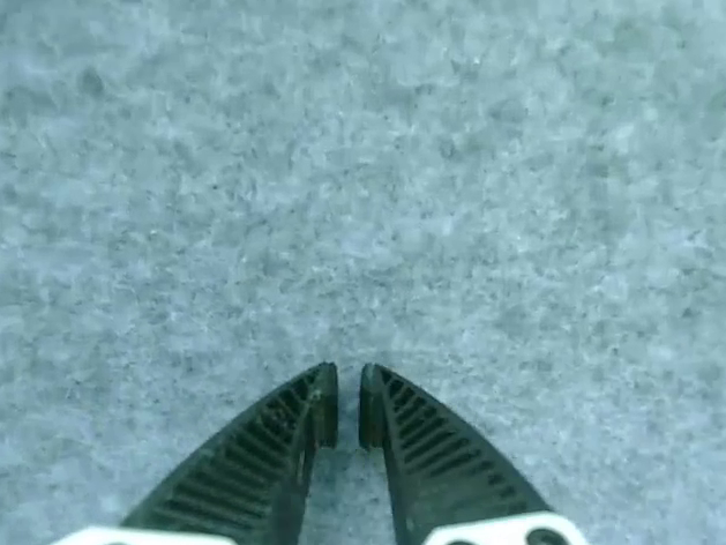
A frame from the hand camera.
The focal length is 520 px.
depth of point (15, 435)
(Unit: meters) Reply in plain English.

The camera is separated from point (15, 435) by 0.122 m.

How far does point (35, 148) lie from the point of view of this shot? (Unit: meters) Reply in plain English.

Along the camera's viewing axis, point (35, 148) is 0.126 m out.

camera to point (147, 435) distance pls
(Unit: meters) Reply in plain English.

The range from the camera to point (147, 435) is 0.122 m.

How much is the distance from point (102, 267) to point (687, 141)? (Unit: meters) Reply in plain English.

Straight-line distance, point (102, 267) to point (687, 141): 0.142 m.

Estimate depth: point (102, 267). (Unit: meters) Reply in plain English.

Point (102, 267) has a depth from the camera of 0.124 m.

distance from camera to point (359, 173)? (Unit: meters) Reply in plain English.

From the lens, point (359, 173) is about 0.124 m away.

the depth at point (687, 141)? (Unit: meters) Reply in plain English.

The depth of point (687, 141) is 0.123 m.

